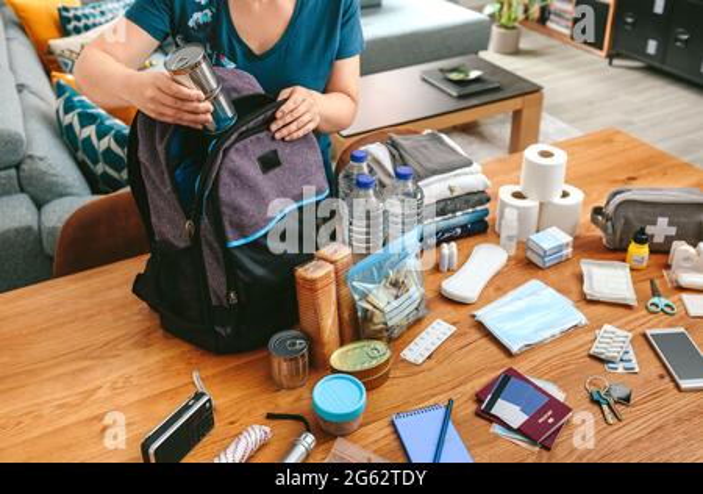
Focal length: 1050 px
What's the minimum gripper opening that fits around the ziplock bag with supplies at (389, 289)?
Best guess: 0.17 metres.
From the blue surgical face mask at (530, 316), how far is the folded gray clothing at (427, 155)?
~0.36 metres
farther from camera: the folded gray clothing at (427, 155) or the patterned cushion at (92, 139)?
The patterned cushion is farther.
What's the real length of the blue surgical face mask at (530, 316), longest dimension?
Somewhere around 0.17 metres.
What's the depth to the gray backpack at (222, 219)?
Estimated at 1.54 metres.
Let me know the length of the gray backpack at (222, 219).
Around 0.43 metres, longest side.
